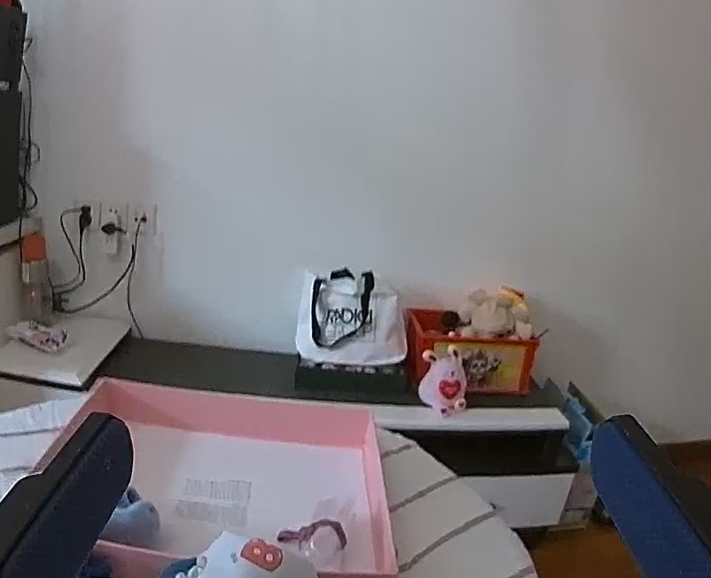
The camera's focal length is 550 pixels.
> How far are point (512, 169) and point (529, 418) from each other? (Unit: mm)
~651 mm
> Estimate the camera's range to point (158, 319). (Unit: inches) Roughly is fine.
I'd say 57 in.
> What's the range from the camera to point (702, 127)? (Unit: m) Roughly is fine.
Around 1.40 m.
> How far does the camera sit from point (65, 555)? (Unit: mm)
Depth: 71 mm.
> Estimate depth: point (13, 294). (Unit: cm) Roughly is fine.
Looks like 120 cm.
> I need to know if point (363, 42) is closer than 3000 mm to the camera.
yes
